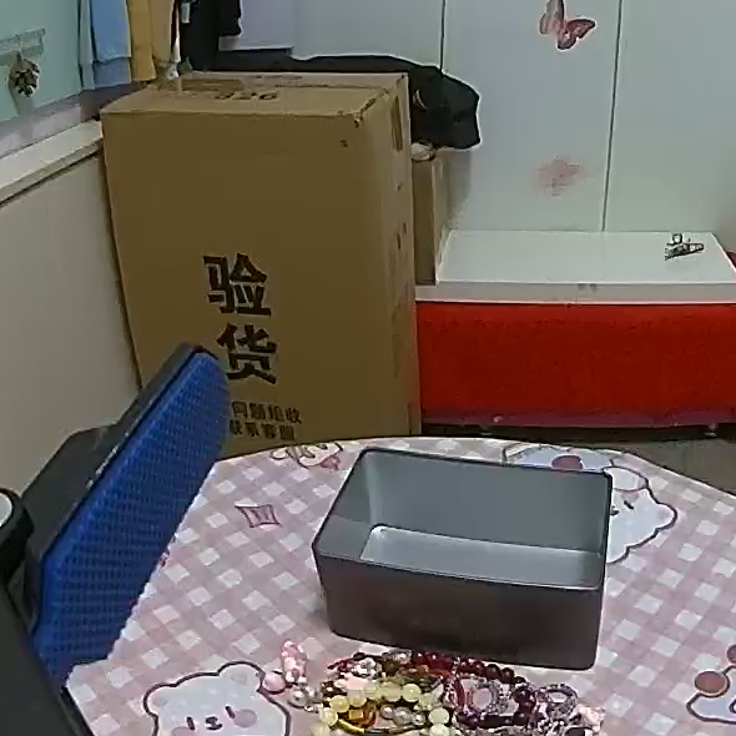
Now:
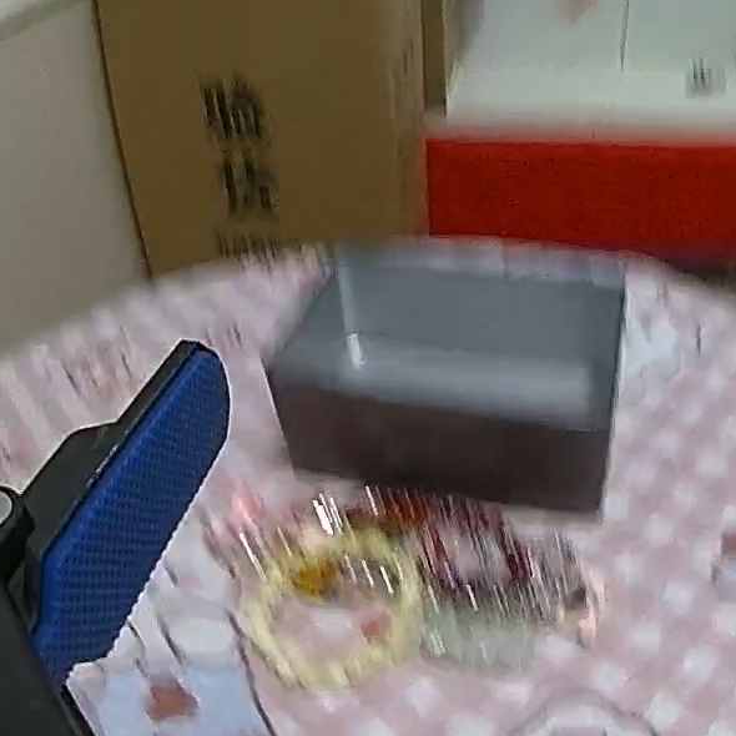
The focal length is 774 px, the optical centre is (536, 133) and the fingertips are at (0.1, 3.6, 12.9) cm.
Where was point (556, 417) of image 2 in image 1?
[555, 583]
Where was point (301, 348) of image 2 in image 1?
[334, 527]
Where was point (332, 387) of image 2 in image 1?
[362, 558]
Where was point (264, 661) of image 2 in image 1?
out of view
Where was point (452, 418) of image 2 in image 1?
[466, 585]
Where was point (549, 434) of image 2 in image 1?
[549, 598]
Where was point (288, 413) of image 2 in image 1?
[327, 581]
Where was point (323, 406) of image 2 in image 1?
[356, 576]
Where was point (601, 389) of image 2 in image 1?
[593, 562]
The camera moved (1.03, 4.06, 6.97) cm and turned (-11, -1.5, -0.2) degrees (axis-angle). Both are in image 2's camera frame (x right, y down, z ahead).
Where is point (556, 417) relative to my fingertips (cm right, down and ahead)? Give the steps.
Same point in image 1: (555, 583)
Lens distortion: too large to triangulate
Estimated depth: about 27.3 cm
Right of the camera: about 0.8 cm
Down from the camera: about 10.5 cm
From the fingertips = (right, down, depth) - fingertips = (0.8, 10.5, 27.3) - (0.1, 3.6, 12.9) = (0.7, 6.9, 14.4) cm
Between the fingers? no
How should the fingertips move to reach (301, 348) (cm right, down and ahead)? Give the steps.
Same point in image 1: (334, 527)
Lens distortion: too large to triangulate
Estimated depth: about 31.9 cm
Right of the camera: about -10.3 cm
Down from the camera: about 9.4 cm
From the fingertips = (right, down, depth) - fingertips = (-10.3, 9.4, 31.9) - (0.1, 3.6, 12.9) = (-10.4, 5.8, 19.0) cm
Between the fingers? no
